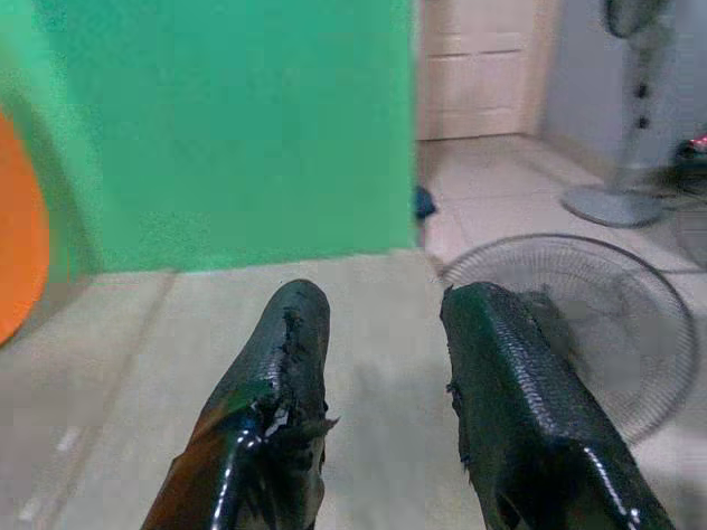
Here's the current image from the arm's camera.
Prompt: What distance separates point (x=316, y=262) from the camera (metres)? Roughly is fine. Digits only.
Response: 0.41

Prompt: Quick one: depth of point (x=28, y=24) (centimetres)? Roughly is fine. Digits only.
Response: 29

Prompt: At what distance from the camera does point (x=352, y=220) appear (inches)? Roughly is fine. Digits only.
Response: 15

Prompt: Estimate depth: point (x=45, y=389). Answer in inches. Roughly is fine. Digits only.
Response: 12

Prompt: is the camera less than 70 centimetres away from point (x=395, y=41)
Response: Yes.

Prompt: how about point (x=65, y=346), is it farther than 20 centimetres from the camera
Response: Yes.

